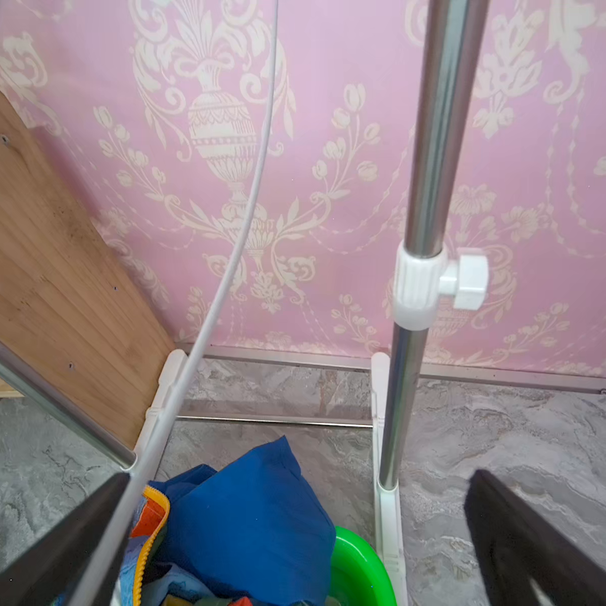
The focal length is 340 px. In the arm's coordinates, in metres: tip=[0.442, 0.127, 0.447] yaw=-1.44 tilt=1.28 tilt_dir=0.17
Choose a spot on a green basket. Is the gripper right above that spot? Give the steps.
Green basket: pixel (356, 567)
Spot straight below the gripper: below the picture
Offset right in the picture ≈ 0.019 m
Offset up in the picture ≈ 0.044 m
Picture right, in the arm's axes = (cos(yaw), sin(yaw)) = (cos(-1.44), sin(-1.44)) = (0.130, -0.991)
Picture up, in the arm's axes = (-sin(yaw), cos(yaw)) = (0.991, 0.130)
Move = offset right × picture right + offset up × picture up = 0.019 × (0.130, -0.991) + 0.044 × (0.991, 0.130) = (0.046, -0.013) m
Goal = tip + move = (0.442, 0.127) + (0.046, -0.013) = (0.488, 0.114) m
Length of the move = √(0.046² + (-0.013)²) = 0.048 m
Lined up (within 0.02 m)? 0.048 ≥ 0.02, so no
